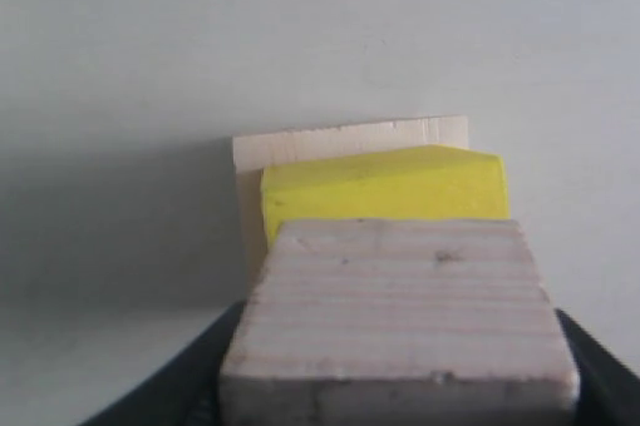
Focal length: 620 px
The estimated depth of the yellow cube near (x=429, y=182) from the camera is 6 inches.
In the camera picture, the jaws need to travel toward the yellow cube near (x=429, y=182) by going up.
